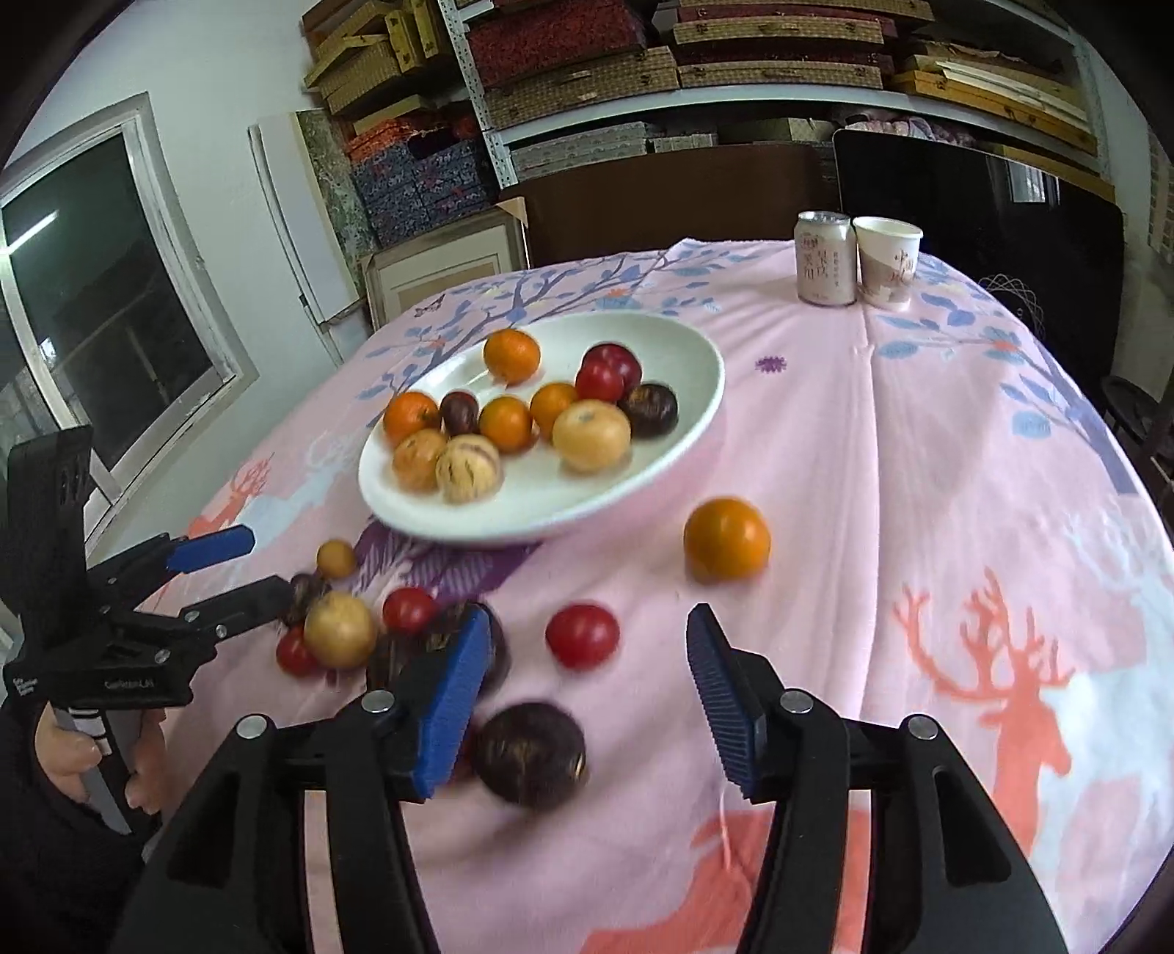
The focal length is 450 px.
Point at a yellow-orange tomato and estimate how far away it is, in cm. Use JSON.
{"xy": [552, 398], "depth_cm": 27.4}
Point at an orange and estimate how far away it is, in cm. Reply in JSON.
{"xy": [727, 538], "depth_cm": 18.0}
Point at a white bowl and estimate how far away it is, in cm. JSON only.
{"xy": [540, 498], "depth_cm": 25.8}
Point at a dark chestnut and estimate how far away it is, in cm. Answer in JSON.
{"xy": [650, 405], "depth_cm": 26.1}
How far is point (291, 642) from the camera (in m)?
0.20
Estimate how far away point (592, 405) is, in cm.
25.0
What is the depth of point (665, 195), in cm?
97.6
